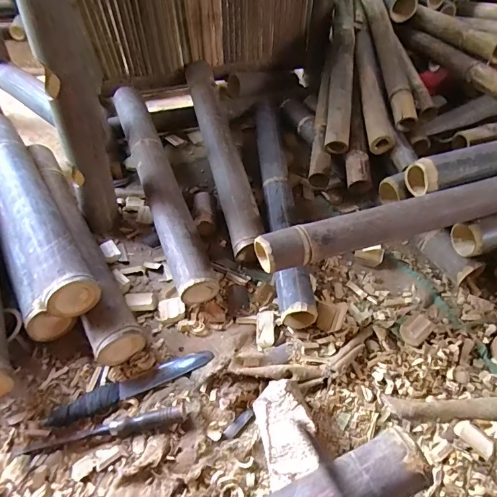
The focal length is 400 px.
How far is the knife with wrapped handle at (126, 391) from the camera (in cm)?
63.4
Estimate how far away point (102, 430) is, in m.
0.580
